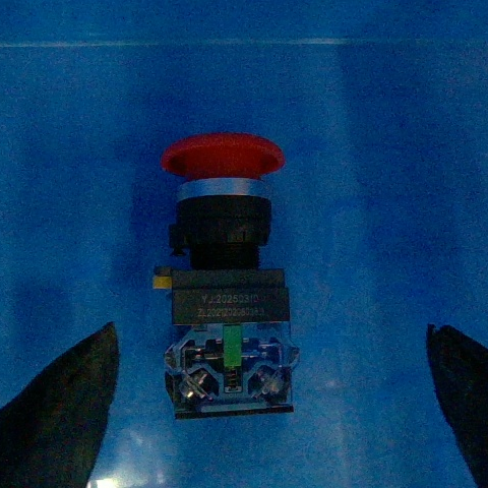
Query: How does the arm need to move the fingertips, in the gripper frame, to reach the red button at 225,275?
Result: 1.1 cm to the left, 0.4 cm up, 2.3 cm forward
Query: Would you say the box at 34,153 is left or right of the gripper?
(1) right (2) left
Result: 2
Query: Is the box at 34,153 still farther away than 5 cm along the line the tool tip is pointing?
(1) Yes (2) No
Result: 1
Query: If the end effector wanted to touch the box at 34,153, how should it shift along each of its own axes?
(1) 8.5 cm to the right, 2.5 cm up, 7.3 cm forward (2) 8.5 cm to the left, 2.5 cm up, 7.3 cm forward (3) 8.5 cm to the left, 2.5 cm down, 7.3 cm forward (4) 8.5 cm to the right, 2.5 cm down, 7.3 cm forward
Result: 2
